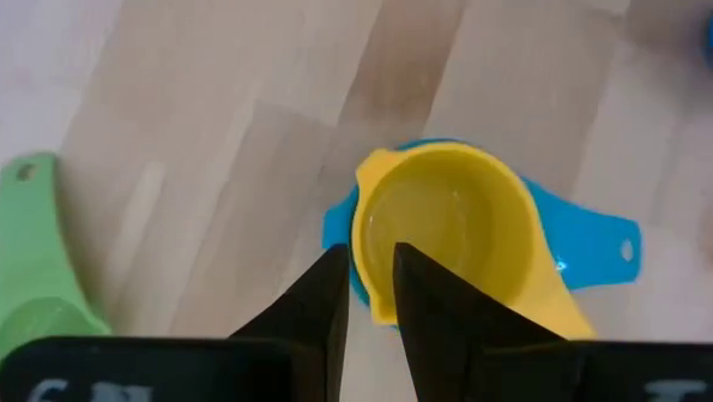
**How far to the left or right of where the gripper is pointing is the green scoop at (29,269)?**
Left by 15.9 cm.

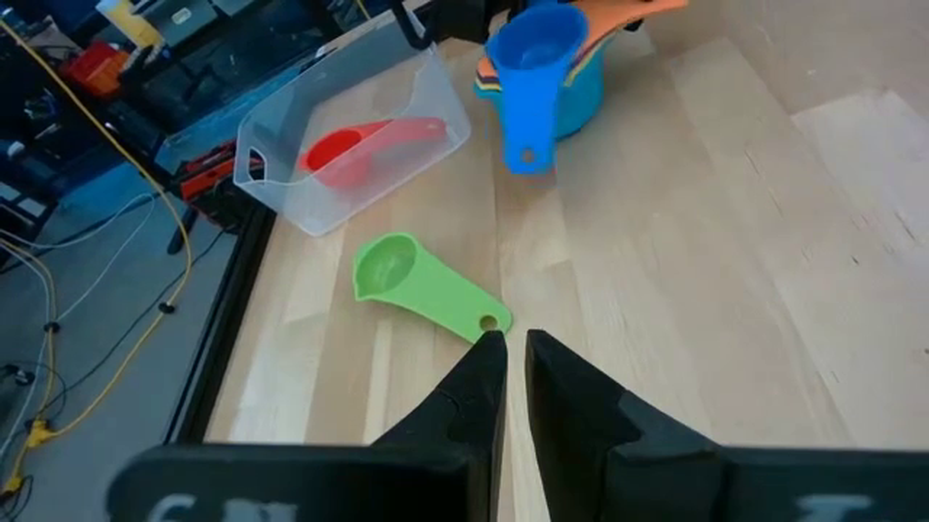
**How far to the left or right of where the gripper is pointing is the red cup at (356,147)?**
Left by 9.9 cm.

